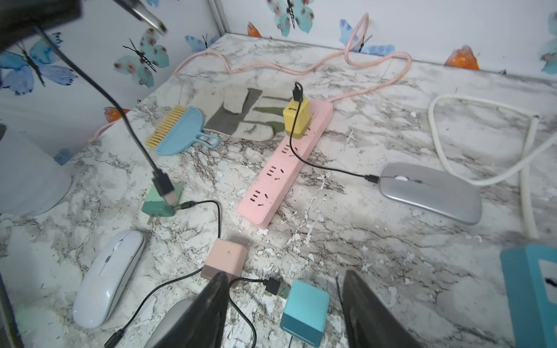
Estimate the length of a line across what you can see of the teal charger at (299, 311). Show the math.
Actual size ~ 4.1 cm
Edge pixels: (284, 307), (326, 319)
Size in pixels = sqrt((326 - 284)**2 + (319 - 307)**2) = 44 px
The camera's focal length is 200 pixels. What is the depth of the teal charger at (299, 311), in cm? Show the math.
Depth = focal length * actual size / size in pixels = 200 * 4.1 / 44 = 18.6 cm
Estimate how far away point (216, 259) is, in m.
0.234
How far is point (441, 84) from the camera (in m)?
0.354
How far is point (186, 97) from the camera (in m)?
0.477
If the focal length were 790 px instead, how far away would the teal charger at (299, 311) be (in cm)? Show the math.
Depth = focal length * actual size / size in pixels = 790 * 4.1 / 44 = 73.6 cm
